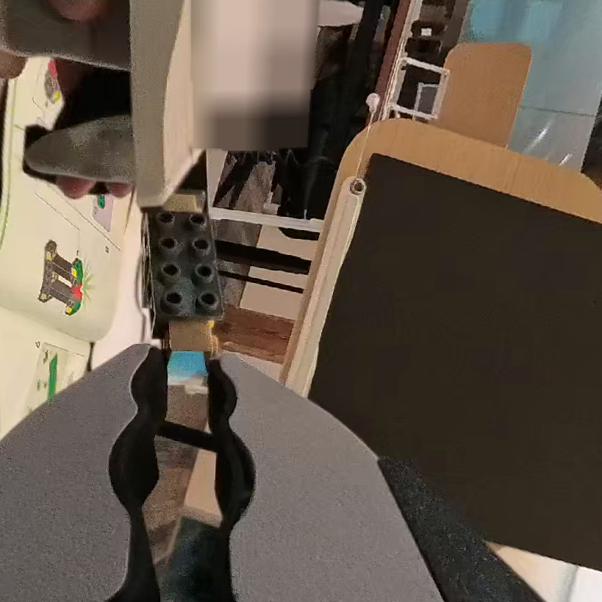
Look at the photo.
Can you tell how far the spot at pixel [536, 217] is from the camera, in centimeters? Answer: approximately 56.4 centimeters
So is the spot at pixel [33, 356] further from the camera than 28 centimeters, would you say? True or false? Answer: true
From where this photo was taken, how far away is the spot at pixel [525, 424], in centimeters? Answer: approximately 53.5 centimeters
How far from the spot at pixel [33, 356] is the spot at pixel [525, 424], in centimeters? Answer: approximately 40.5 centimeters
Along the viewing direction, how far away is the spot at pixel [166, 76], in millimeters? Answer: approximately 133 millimeters
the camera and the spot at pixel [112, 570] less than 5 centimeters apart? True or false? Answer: false
